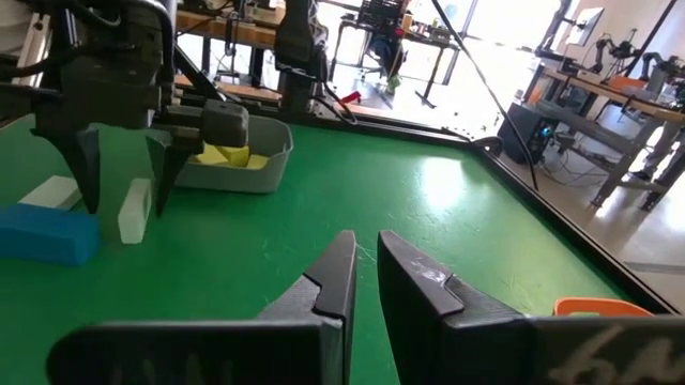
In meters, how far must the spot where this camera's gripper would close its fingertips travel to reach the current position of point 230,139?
0.217

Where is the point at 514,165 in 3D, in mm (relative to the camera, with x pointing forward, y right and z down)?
(3281, 1628, -244)

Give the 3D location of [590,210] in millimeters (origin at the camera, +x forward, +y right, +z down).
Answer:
(2811, 2016, 154)

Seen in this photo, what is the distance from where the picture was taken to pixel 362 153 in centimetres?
57.9

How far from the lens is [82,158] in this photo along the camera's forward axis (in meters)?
0.276

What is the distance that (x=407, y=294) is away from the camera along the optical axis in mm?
74

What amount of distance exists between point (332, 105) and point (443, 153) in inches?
9.07

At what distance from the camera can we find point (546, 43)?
3.590 metres

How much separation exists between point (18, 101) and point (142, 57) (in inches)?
3.49

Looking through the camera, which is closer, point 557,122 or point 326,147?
point 326,147

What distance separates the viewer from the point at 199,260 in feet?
0.980

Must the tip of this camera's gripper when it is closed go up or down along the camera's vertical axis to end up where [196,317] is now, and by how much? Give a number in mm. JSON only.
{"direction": "down", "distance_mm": 72}

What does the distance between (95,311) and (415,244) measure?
0.968 feet

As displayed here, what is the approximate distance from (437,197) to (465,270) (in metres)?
0.153

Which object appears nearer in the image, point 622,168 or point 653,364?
point 653,364

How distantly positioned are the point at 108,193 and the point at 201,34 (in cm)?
135.0

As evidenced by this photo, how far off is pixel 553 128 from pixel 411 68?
1.796 metres

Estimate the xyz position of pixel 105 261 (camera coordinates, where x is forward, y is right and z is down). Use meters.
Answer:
(0.275, -0.187, 0.056)

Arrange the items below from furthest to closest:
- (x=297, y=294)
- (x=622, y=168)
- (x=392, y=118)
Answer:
(x=622, y=168), (x=392, y=118), (x=297, y=294)

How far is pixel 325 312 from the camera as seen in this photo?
0.061m

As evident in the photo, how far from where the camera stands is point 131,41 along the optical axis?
249mm

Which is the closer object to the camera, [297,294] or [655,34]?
[297,294]

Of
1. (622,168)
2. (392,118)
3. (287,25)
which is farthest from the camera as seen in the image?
(622,168)

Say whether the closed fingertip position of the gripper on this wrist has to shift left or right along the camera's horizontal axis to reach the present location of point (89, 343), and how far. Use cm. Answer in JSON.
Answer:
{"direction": "left", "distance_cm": 3.6}

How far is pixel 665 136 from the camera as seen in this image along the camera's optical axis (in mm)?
2920

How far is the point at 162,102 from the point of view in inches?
10.72

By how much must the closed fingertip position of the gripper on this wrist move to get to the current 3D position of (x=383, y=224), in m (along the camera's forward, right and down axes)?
(0.302, 0.039, 0.020)
